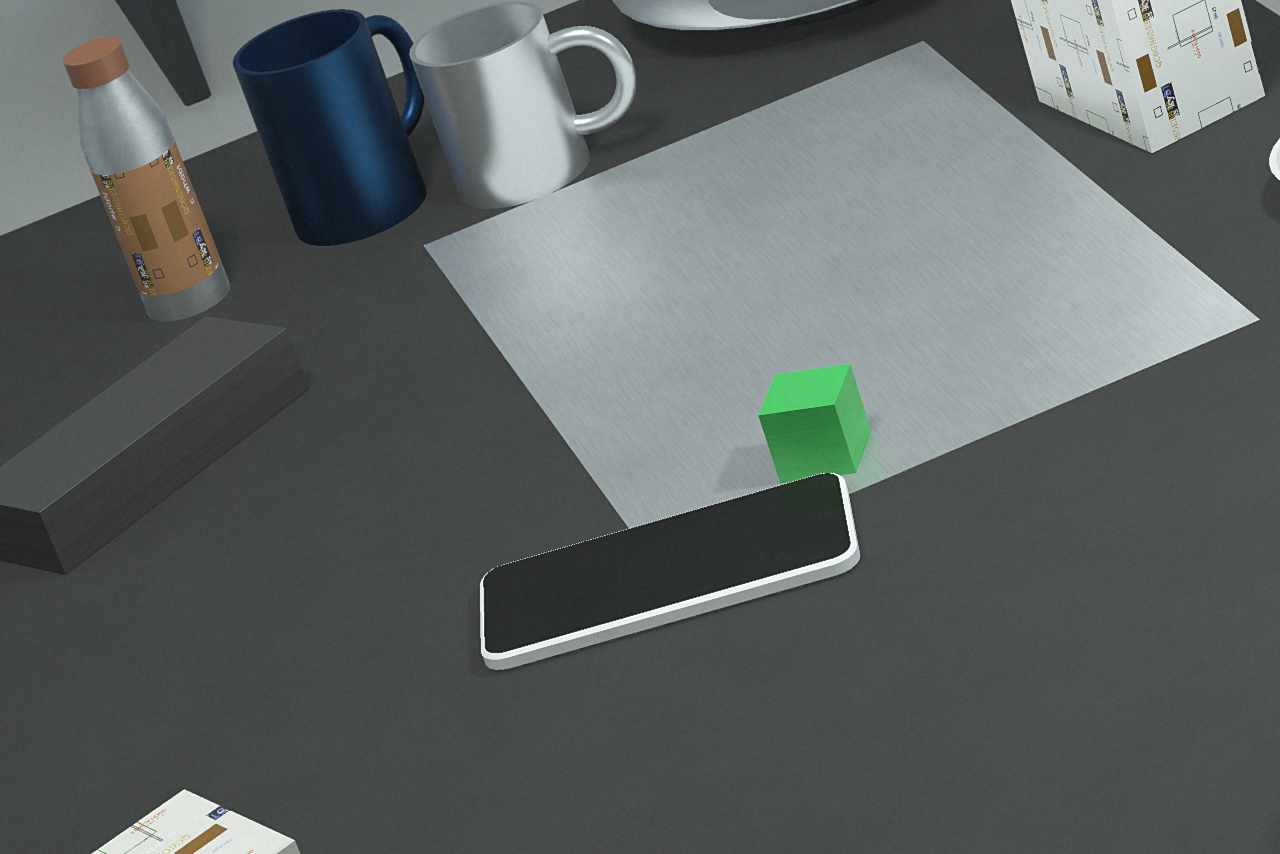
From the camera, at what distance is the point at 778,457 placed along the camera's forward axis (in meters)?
1.733

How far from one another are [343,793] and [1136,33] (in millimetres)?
534

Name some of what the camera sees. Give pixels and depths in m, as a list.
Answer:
- mug (335,123): 2.065 m
- block (143,440): 1.887 m

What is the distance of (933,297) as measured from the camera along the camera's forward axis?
184.7cm

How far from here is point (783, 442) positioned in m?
1.729

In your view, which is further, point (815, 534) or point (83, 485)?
point (83, 485)

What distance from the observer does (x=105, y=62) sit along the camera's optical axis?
2.019 metres

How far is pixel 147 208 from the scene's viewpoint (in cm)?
204.5

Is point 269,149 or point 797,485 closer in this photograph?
point 797,485

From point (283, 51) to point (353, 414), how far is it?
27.2 cm

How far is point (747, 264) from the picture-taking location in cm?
193.4

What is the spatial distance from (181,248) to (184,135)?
287.4cm

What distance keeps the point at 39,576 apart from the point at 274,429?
0.440 ft

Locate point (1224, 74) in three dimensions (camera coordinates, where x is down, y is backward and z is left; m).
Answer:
(-0.162, -1.911, -0.268)

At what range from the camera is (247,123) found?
16.001ft

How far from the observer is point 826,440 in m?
1.723

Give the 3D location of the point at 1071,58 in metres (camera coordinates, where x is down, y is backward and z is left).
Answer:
(-0.171, -1.939, -0.201)

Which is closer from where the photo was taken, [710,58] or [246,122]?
[710,58]
